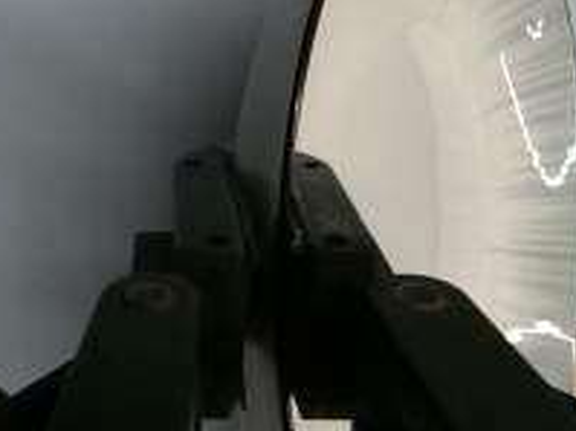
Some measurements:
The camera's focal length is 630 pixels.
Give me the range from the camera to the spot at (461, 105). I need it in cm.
20.6 centimeters
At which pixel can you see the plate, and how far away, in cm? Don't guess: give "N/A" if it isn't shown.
(444, 128), 20.5 centimeters
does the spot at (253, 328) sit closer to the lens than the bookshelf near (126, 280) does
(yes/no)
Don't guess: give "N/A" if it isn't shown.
N/A
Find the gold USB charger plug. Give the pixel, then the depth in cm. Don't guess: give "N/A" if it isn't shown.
N/A
